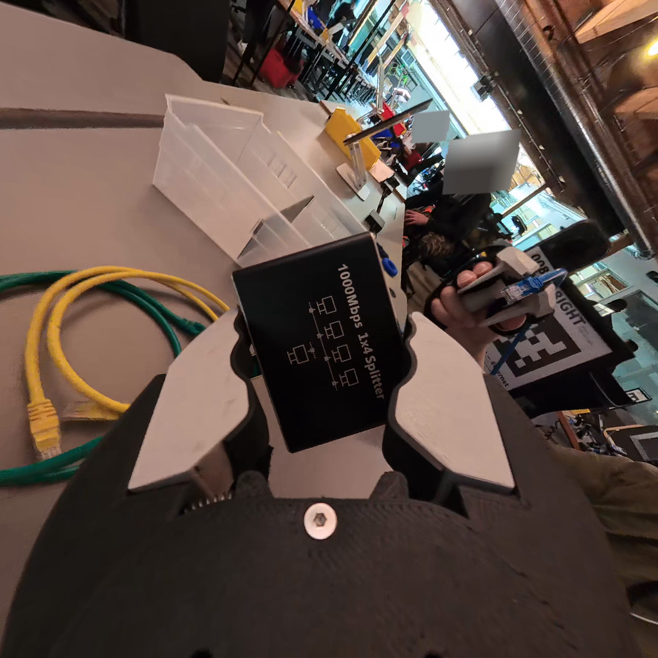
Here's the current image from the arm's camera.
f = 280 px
From the viewpoint of this photo, the spot at pixel [192, 128] is 28.2 cm away.
From the viewpoint of this photo, the spot at pixel [188, 318] is 28.0 cm away.
From the viewpoint of this photo, the spot at pixel [547, 360] is 68.6 cm away.
From the viewpoint of this photo, the spot at pixel [550, 70] is 413.9 cm away.
From the viewpoint of this photo, the spot at pixel [242, 119] is 40.5 cm away.
From the viewpoint of this photo, the spot at pixel [215, 271] is 34.1 cm away.
